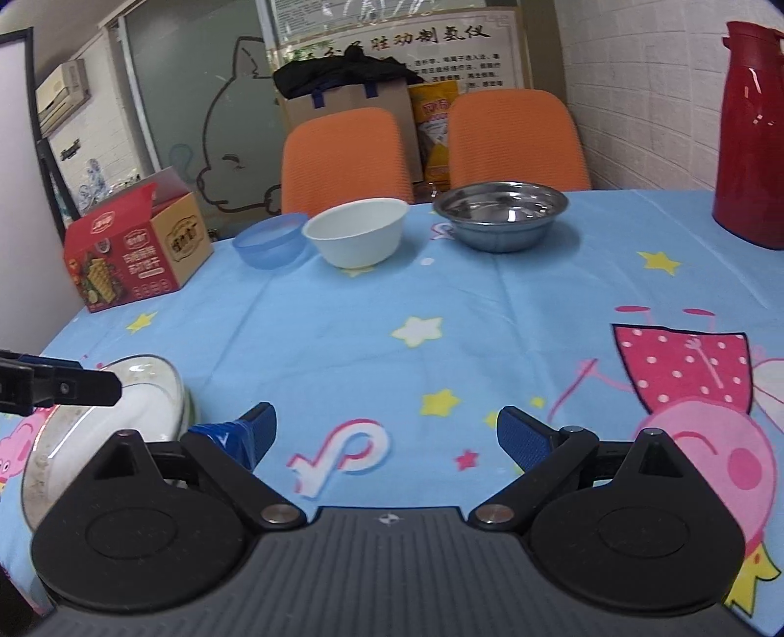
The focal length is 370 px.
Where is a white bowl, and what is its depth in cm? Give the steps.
Pixel: (355, 237)
Edge pixels: (314, 244), (402, 224)
Apparent size = √((402 − 314)² + (244 − 224)²) = 90 px
Physical size ≈ 9.0 cm
Depth = focal length × physical size ÷ apparent size = 370 × 9.0 ÷ 90 = 37.0 cm
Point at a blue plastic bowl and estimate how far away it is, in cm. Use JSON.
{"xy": [273, 242], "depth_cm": 39.5}
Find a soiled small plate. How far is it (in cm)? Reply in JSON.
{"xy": [153, 405], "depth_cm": 23.0}
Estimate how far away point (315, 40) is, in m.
1.08
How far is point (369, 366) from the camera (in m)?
0.26
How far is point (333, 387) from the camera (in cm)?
24.8
